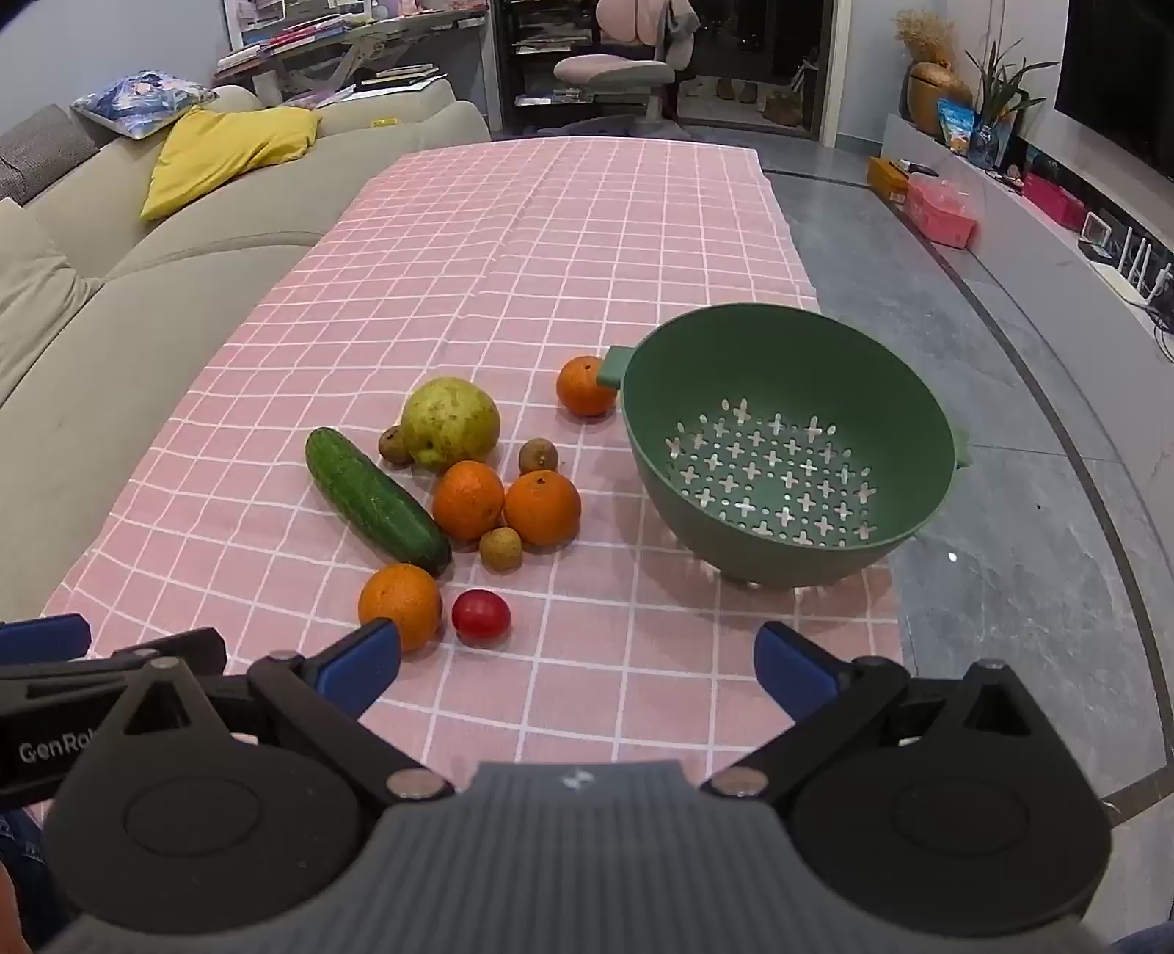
how wide the pear located at (450, 422) is?
A) 2.9 cm B) 6.2 cm
B) 6.2 cm
What is the depth value of the pink checked cloth located at (495, 263)?
A) 55.4 cm B) 29.6 cm
A) 55.4 cm
Determine whether the cucumber located at (385, 514) or the green bowl located at (789, 448) is closer to the camera.
A) the cucumber B) the green bowl
A) the cucumber
Find the real distance, not the image one, between the green bowl located at (789, 448) and the pink checked cloth located at (495, 263).
A) 37.1 cm B) 26.2 cm C) 52.5 cm
A) 37.1 cm
Say the depth of the pear located at (450, 422).
A) 15.1 cm B) 32.5 cm
B) 32.5 cm
